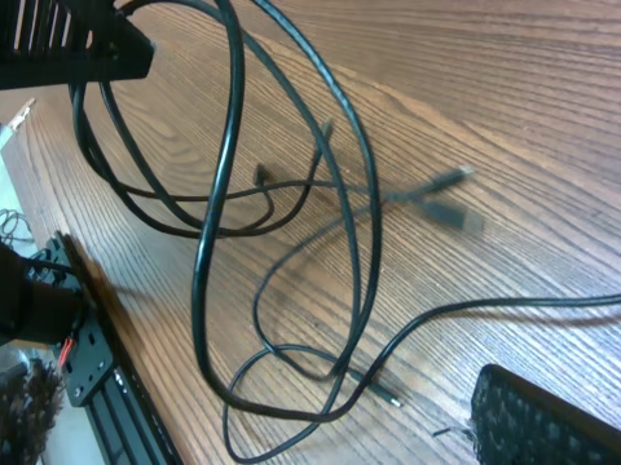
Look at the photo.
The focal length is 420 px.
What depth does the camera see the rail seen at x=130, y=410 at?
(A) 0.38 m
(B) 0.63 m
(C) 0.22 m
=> A
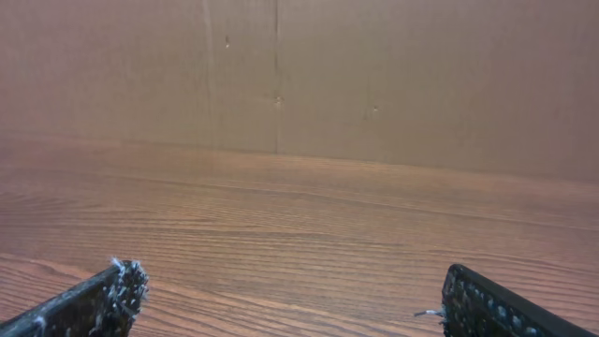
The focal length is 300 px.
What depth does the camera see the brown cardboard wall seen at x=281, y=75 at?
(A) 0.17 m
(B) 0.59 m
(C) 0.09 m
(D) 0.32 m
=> B
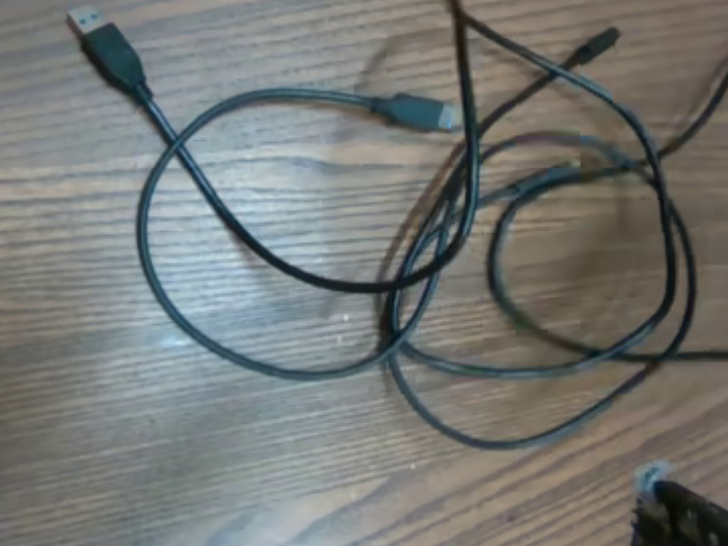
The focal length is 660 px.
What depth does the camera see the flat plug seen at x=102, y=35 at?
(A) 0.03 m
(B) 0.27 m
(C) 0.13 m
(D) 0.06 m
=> B
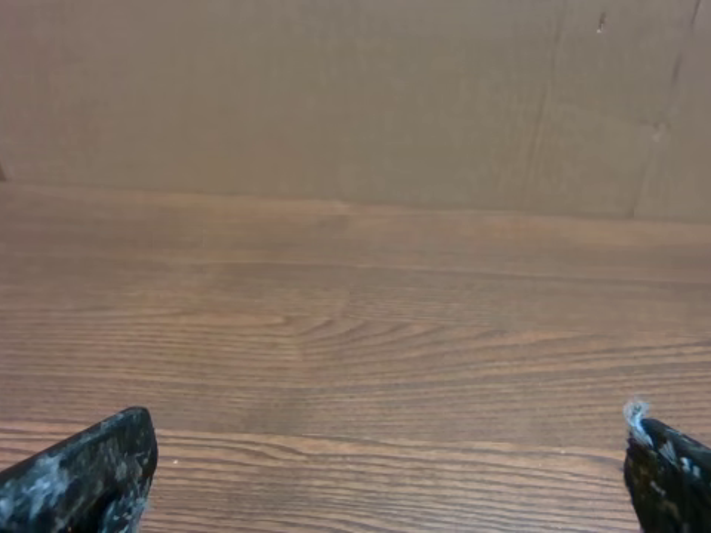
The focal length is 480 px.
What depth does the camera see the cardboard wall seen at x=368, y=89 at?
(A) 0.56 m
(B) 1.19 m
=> A
